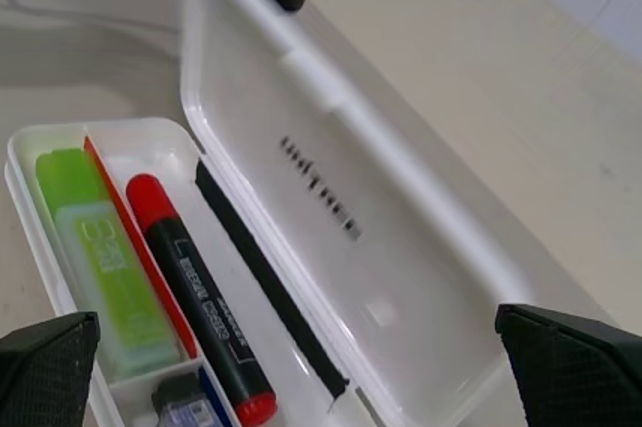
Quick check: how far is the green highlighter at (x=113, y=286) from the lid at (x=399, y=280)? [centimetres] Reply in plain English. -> Measured point to point, the green highlighter at (x=113, y=286) and the lid at (x=399, y=280) are 11.0 cm apart.
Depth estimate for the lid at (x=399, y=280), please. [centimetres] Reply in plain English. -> The lid at (x=399, y=280) is at a depth of 22.4 cm.
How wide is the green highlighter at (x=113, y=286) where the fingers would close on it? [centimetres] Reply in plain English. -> The estimated width of the green highlighter at (x=113, y=286) is 2.5 cm.
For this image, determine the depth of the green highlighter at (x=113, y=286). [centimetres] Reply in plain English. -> Measured from the camera, the green highlighter at (x=113, y=286) is 22.9 cm away.
